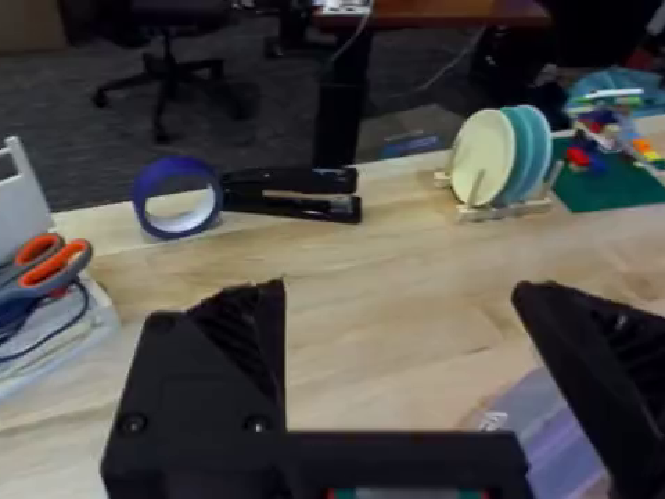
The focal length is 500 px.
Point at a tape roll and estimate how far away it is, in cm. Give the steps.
Position in the image: (168, 228)
Edges: (135, 208), (219, 184)
Apparent size = sqrt((219 - 135)^2 + (208 - 184)^2) = 87 px
True size: about 9.4 cm
Distance from the camera = focal length * true size / apparent size = 500 * 9.4 / 87 = 54.0 cm
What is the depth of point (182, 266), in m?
0.557
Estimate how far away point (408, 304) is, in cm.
53.2
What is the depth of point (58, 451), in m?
0.410
